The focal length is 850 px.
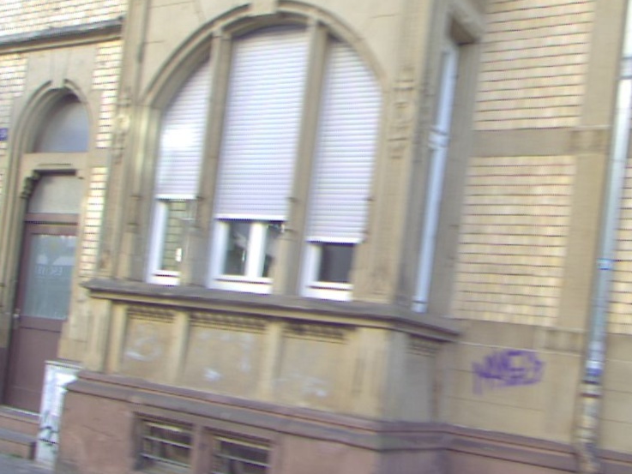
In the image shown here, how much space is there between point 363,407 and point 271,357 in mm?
965

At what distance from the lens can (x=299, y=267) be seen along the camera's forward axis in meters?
6.60

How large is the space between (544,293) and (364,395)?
62.1 inches

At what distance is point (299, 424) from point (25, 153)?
6131mm

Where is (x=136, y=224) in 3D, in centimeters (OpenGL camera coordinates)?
(-153, 9, -760)

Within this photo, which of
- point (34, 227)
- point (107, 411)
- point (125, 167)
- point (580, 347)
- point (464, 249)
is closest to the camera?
point (580, 347)

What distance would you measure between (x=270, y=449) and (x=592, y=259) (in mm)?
2719

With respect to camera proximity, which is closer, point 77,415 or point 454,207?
point 454,207

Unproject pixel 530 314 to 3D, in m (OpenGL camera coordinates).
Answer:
(1.62, -0.55, -6.28)

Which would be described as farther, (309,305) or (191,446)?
(191,446)

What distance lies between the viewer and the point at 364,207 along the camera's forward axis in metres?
6.48

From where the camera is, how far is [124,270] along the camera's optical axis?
24.7 feet

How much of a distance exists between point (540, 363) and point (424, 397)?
36.9 inches

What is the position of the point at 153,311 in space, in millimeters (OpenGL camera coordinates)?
(-1355, -613, -7272)

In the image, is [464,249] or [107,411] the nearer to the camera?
[464,249]

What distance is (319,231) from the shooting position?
667 cm

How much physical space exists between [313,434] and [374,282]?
112 cm

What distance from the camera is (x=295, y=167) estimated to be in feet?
21.8

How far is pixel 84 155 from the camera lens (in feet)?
32.9

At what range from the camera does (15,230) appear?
10.6 metres

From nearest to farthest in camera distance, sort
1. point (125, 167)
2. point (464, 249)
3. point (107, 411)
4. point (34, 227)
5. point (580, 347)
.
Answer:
point (580, 347) < point (464, 249) < point (107, 411) < point (125, 167) < point (34, 227)

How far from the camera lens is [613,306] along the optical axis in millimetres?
6016

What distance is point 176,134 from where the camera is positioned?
7.77 m
